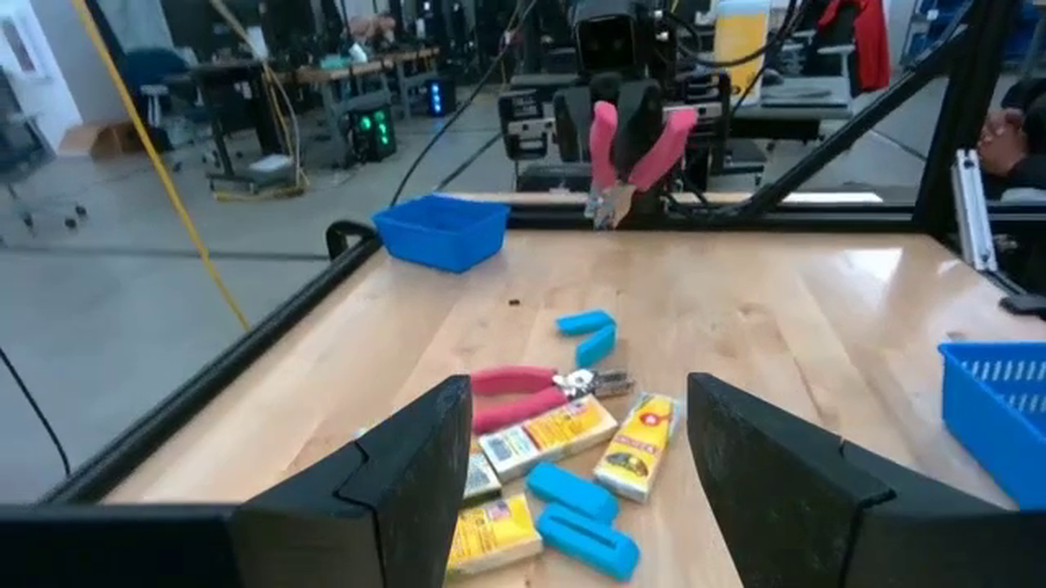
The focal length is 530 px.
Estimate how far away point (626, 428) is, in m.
0.359
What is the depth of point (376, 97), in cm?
470.3
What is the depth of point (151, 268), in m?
2.936
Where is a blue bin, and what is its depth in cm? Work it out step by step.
Location: (460, 242)
Endpoints: (375, 224), (502, 241)
Size in the image = √((502 − 375)² + (241 − 224)²) = 128 px
Actual size ≈ 16.0 cm
Depth = focal length × actual size / size in the image = 530 × 16.0 / 128 = 66.2 cm
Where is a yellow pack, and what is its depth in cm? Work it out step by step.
Location: (626, 467)
Endpoints: (616, 434), (663, 453)
Size in the image = √((663 − 616)² + (453 − 434)²) = 51 px
Actual size ≈ 3.2 cm
Depth = focal length × actual size / size in the image = 530 × 3.2 / 51 = 33.3 cm
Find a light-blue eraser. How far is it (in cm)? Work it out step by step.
Location: (558, 487)
Endpoints: (529, 473), (617, 513)
Size in the image = √((617 − 529)² + (513 − 473)²) = 97 px
Actual size ≈ 5.8 cm
Depth = focal length × actual size / size in the image = 530 × 5.8 / 97 = 31.7 cm
